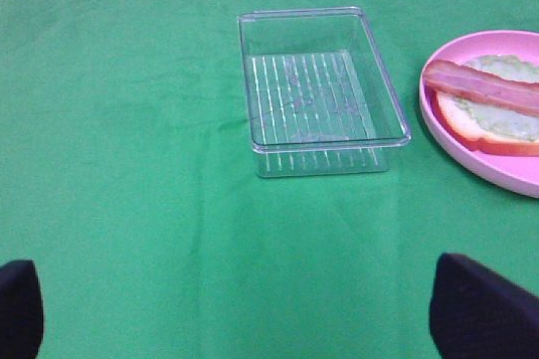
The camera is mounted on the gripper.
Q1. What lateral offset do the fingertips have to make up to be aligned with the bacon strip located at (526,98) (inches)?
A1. 10.8 inches right or so.

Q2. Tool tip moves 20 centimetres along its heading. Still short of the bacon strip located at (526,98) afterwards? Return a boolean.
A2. true

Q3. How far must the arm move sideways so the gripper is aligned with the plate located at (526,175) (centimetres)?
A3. 26.0 centimetres right, more or less.

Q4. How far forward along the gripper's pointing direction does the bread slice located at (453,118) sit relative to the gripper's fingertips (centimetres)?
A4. The bread slice located at (453,118): 34.0 centimetres.

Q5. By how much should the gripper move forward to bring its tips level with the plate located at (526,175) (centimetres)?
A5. Roughly 30.1 centimetres ahead of the tips.

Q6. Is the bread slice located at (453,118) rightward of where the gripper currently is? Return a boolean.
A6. true

